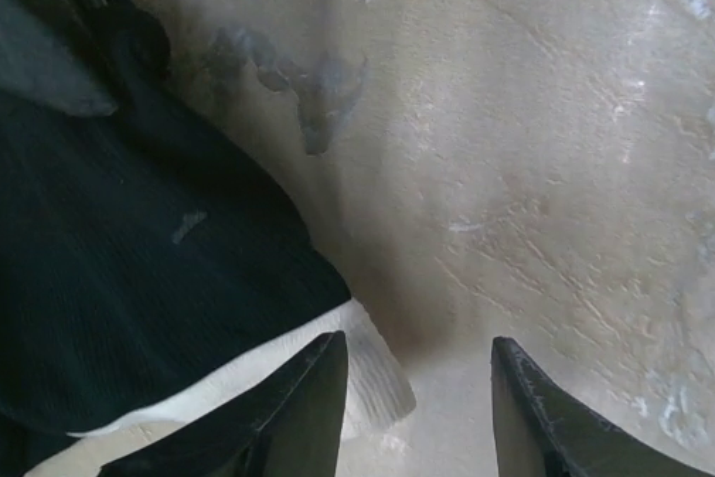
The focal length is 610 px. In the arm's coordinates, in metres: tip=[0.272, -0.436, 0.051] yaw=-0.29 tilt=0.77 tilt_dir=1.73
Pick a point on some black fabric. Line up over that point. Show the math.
Black fabric: at (46, 305)
Going straight down, the gripper lands at: (472, 308)
Gap right in the picture ≈ -0.116 m
Gap up in the picture ≈ 0.001 m
Picture right, in the arm's axes = (cos(yaw), sin(yaw)) = (cos(-0.29), sin(-0.29)) = (0.958, -0.286)
Picture up, in the arm's axes = (-sin(yaw), cos(yaw)) = (0.286, 0.958)
Move = gap right * picture right + gap up * picture up = -0.116 * (0.958, -0.286) + 0.001 * (0.286, 0.958) = (-0.111, 0.034) m
Target = tip + move = (0.272, -0.436) + (-0.111, 0.034) = (0.161, -0.402) m
Length of the move = sqrt((-0.111)^2 + 0.034^2) = 0.116 m
Lined up already (within 0.02 m)? 0.116 >= 0.02, so no
